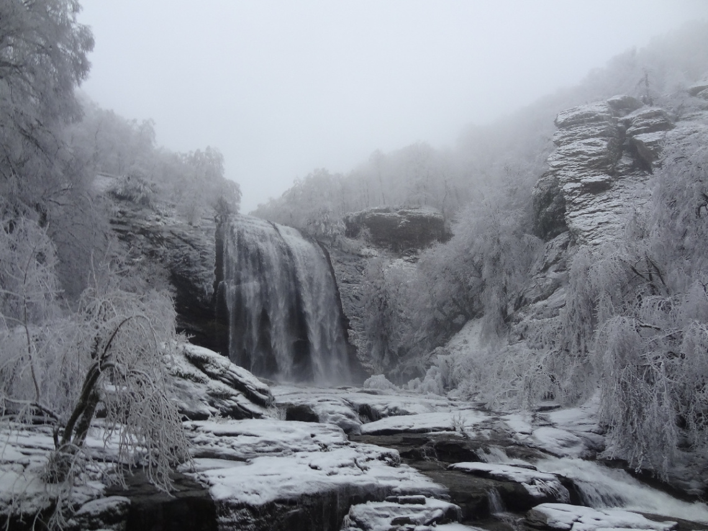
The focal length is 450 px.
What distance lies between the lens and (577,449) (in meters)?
8.27

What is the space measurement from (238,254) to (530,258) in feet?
45.5

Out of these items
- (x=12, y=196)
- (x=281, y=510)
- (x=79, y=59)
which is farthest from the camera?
(x=79, y=59)

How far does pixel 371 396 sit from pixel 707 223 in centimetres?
932

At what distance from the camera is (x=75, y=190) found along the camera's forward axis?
11.4 meters

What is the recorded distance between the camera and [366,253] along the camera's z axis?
1123 inches

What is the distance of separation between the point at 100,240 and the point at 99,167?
16.8 metres

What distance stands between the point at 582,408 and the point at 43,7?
16.0 m

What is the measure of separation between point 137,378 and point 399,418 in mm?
7427

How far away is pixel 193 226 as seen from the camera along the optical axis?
22.6 metres

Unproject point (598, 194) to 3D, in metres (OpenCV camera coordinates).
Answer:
(10.27, -2.98, 18.80)

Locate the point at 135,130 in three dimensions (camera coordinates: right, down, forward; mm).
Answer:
(-17197, -10617, 35219)

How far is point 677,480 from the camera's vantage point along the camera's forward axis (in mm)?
7098

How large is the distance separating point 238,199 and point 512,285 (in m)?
17.7

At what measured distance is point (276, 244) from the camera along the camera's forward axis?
79.0 ft

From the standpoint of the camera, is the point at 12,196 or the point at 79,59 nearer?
the point at 12,196

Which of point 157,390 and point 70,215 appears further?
point 70,215

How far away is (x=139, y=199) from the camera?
70.8 ft

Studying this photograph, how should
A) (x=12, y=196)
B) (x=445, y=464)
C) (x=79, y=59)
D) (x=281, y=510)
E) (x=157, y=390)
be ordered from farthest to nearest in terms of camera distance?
(x=79, y=59) > (x=12, y=196) > (x=445, y=464) > (x=281, y=510) > (x=157, y=390)

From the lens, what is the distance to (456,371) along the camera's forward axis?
659 inches

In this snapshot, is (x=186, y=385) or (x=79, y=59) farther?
(x=79, y=59)

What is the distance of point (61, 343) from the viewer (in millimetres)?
4598

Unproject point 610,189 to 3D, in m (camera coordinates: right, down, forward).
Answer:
(10.81, -3.22, 18.86)
